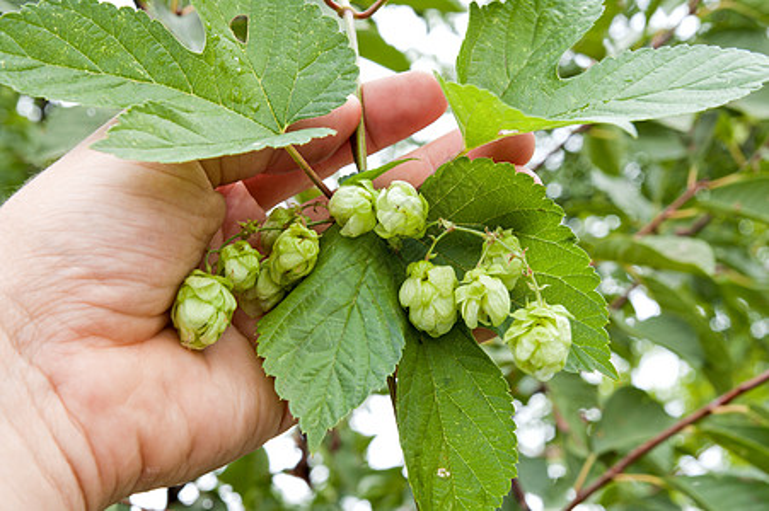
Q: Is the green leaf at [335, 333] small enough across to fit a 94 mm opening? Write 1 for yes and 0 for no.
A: 1
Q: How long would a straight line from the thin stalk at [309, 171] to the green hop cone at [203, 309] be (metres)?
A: 0.055 m
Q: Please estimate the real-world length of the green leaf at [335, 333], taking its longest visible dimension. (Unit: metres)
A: 0.067 m
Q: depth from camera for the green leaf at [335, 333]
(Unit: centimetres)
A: 32.8 cm
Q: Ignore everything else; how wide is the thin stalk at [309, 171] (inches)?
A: 0.1 in
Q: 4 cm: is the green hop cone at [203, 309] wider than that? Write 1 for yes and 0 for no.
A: 0
